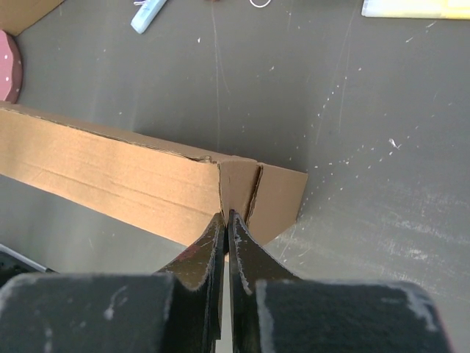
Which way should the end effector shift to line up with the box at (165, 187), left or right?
left
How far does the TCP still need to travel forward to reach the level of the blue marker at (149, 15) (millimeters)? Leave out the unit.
351
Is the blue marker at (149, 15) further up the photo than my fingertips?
yes
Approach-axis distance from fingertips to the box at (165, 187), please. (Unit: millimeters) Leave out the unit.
30
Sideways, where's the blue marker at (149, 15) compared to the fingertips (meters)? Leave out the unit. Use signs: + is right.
-0.115
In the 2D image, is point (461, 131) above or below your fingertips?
above
